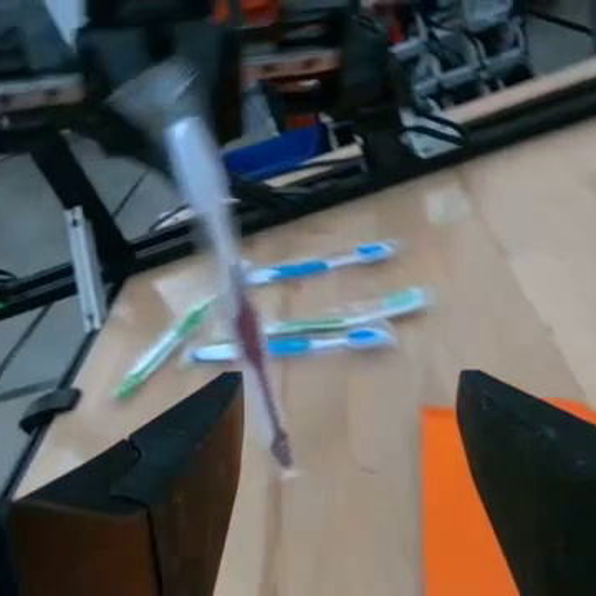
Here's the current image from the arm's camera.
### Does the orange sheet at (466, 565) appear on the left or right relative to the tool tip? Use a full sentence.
In this image, the orange sheet at (466, 565) sits on the gripper's right.

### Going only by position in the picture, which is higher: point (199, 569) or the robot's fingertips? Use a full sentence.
The robot's fingertips are higher in the picture.

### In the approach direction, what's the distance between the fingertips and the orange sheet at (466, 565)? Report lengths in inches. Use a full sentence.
Moving straight along its axis, the tool tip reaches the level of the orange sheet at (466, 565) after 3.7 inches.

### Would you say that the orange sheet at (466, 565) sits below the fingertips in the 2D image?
Yes.

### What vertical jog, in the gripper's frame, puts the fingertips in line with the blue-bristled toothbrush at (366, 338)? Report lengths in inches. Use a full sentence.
The TCP, moving up or down in the tool frame to center on the blue-bristled toothbrush at (366, 338), needs to go 4.5 inches down.

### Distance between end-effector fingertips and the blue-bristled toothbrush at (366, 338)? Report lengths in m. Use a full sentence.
From the end effector fingertips to the blue-bristled toothbrush at (366, 338) it is 0.298 meters.

